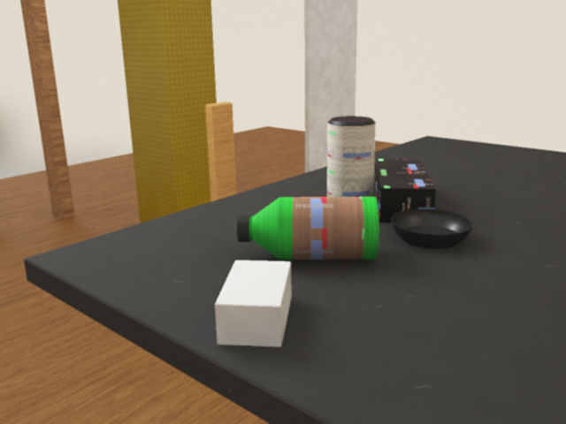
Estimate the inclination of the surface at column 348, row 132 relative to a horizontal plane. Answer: 90 deg.
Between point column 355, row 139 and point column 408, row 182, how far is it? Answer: 91 mm.
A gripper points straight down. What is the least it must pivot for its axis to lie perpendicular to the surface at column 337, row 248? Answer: 70 deg.
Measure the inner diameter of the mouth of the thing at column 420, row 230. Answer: 92 mm.
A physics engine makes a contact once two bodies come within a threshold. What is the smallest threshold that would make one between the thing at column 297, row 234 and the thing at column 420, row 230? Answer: 31 mm.
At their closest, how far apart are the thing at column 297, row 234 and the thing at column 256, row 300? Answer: 63 mm.
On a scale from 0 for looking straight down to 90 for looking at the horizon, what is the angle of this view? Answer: 72 deg.
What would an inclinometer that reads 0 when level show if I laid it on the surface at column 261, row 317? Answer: 90 deg.
